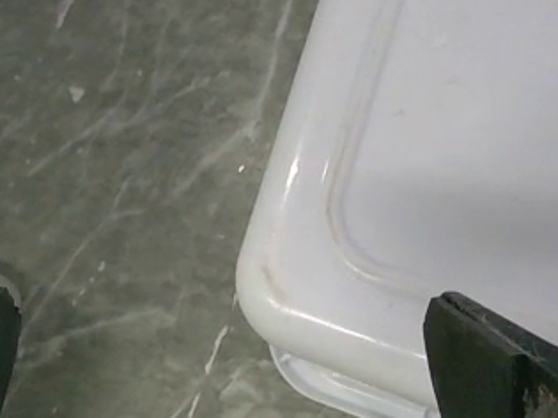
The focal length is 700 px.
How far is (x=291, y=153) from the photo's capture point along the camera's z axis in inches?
10.70

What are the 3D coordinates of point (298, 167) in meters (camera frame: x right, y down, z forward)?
(0.007, -0.016, 0.269)

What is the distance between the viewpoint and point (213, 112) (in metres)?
0.463

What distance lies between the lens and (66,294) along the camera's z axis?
0.465 meters

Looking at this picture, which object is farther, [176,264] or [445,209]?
[176,264]

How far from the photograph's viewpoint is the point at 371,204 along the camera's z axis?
255 mm

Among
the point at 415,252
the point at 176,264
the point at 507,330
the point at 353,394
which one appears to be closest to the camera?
the point at 507,330

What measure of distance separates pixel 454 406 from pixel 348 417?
25.7cm

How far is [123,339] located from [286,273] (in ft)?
0.715

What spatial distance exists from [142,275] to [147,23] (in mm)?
186

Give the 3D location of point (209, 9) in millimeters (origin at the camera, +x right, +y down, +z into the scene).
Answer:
(-49, -139, 486)

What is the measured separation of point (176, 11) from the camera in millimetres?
496

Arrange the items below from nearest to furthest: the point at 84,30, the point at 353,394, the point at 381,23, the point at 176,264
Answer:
the point at 381,23 → the point at 353,394 → the point at 176,264 → the point at 84,30

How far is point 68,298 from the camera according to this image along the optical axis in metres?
0.463

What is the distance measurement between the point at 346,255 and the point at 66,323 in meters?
0.272

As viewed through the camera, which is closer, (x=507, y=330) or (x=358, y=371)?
(x=507, y=330)

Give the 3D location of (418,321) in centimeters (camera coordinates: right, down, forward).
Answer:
(4.7, 3.8, 23.8)

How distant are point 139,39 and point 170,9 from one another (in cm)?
3.2

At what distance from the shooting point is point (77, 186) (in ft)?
1.594

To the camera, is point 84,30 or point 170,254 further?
point 84,30

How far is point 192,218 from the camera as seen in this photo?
0.446m

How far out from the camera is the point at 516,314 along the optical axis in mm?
228

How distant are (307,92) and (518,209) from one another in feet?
0.303
